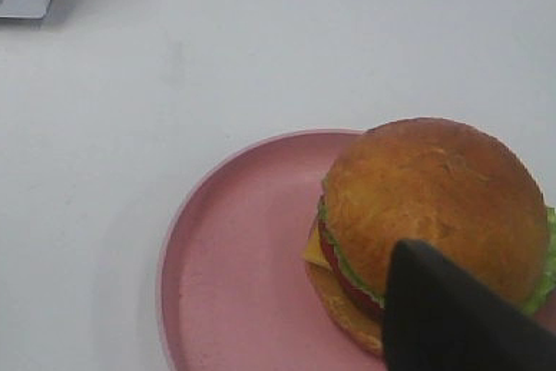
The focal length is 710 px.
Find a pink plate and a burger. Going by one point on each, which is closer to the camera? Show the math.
Pink plate: at (234, 312), depth ≈ 37.8 cm
Burger: at (434, 202), depth ≈ 31.1 cm
Depths: 31.1 < 37.8
Answer: burger
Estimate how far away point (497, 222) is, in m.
0.30
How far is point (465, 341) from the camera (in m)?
0.09
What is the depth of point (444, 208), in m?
0.31
